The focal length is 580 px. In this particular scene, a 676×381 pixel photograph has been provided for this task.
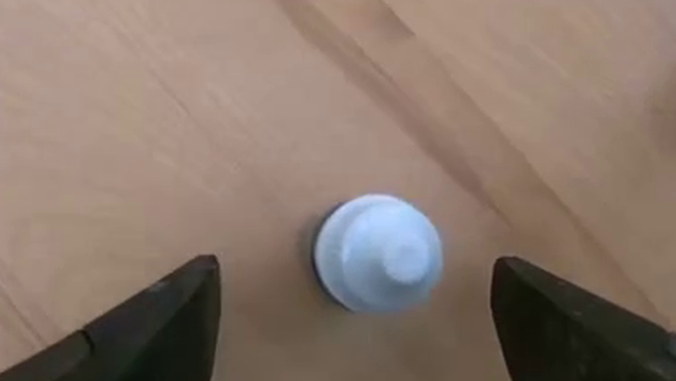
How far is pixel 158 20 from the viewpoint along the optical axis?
123 mm

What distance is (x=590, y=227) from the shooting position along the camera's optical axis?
0.134m

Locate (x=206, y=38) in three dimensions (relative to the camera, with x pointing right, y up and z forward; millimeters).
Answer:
(-29, 34, 125)

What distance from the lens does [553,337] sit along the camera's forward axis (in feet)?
0.280

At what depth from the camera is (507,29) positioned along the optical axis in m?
0.136

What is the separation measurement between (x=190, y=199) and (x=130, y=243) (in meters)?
0.015

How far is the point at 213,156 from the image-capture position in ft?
0.401

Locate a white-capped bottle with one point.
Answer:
(377, 252)

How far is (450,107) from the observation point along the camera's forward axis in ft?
0.433

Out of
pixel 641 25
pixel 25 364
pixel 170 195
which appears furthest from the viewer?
pixel 641 25

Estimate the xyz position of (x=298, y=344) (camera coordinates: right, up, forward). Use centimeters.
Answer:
(-0.9, -3.2, 12.1)

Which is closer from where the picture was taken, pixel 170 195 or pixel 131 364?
pixel 131 364

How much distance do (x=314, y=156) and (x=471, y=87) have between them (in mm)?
40

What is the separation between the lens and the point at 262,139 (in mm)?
124

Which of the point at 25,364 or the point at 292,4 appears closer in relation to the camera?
the point at 25,364

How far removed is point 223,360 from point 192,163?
42 millimetres

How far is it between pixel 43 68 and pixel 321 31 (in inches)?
2.39

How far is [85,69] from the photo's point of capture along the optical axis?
120 millimetres
